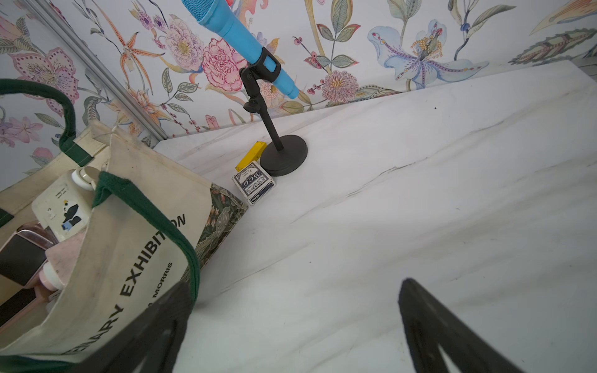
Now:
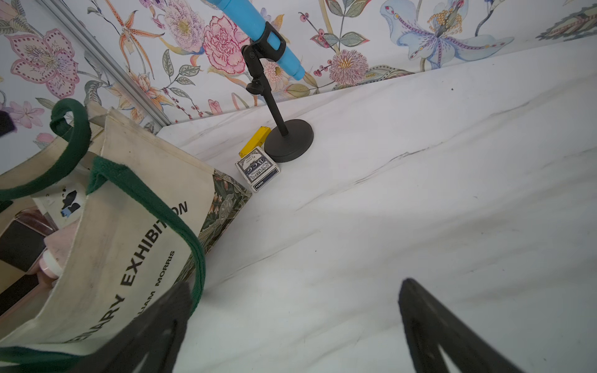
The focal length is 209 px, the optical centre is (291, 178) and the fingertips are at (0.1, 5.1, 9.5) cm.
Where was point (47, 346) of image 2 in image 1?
[46, 356]
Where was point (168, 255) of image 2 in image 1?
[166, 266]
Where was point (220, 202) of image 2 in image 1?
[217, 215]
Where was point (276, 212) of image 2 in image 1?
[272, 224]
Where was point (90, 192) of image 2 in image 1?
[95, 205]
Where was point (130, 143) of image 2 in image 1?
[132, 159]
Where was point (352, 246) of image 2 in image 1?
[345, 257]
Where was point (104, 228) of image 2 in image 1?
[107, 240]
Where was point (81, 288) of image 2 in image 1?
[84, 297]
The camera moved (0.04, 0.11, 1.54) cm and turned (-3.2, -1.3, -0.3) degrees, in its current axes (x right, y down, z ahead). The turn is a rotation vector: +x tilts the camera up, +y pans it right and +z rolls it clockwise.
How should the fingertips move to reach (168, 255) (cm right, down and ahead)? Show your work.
In image 1: (166, 266)
Lens distortion: small
With the camera's turn undone = (166, 266) rotated by (3.2, 1.3, 0.3) degrees = (174, 251)
Parallax in x = 174 - 168 = 6 px, too small to triangulate
Estimated depth ≈ 22.9 cm
Right of the camera ≈ -13.5 cm
Down from the camera ≈ 7.8 cm
From the fingertips = (right, down, depth) - fingertips = (-13.5, 7.8, 22.9) - (0.1, 5.1, 9.5) = (-13.6, 2.7, 13.4) cm
Would the fingertips close on that exact spot? no
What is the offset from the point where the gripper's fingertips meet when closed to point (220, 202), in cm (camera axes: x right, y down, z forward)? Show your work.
In image 1: (217, 215)
Lens distortion: small
With the camera's turn undone = (217, 215) rotated by (3.2, 1.3, 0.3) degrees = (223, 202)
Parallax in x = 223 - 220 = 3 px, too small to triangulate
Estimated depth ≈ 31.3 cm
Right of the camera ≈ -10.6 cm
Down from the camera ≈ 3.3 cm
From the fingertips = (right, down, depth) - fingertips = (-10.6, 3.3, 31.3) - (0.1, 5.1, 9.5) = (-10.7, -1.8, 21.8) cm
Would the fingertips close on that exact spot? no
